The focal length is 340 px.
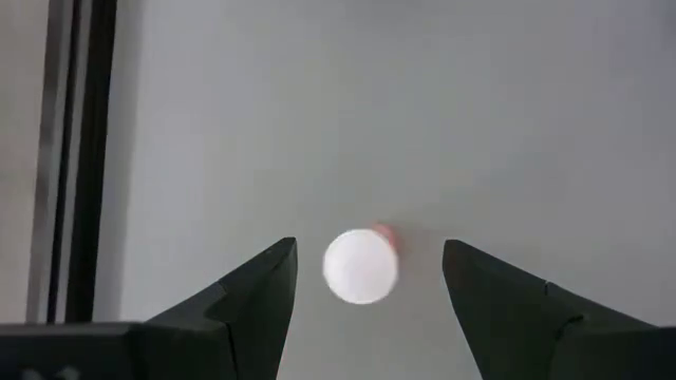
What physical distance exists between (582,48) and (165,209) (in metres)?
0.245

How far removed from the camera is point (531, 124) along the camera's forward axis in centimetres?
17.2

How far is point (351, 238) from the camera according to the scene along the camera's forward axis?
0.434 feet

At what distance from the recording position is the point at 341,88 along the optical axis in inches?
7.48

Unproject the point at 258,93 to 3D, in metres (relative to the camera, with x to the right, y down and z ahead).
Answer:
(-0.048, -0.058, 0.199)

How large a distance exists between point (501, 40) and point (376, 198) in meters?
0.104

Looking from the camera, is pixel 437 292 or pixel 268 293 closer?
pixel 268 293

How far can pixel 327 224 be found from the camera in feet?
0.626

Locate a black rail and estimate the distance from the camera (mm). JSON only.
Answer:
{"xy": [69, 158], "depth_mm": 205}

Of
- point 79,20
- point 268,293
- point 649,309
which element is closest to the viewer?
point 268,293

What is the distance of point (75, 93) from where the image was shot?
0.665 ft

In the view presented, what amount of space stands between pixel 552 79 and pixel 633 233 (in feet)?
0.277

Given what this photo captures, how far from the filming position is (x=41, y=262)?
0.210 metres

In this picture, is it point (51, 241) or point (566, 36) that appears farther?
point (51, 241)

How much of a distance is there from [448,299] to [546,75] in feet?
0.408

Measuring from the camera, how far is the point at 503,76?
175mm

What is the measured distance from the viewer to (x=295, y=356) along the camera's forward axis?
0.633ft

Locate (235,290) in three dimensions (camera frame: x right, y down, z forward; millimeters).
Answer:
(-22, 20, 70)
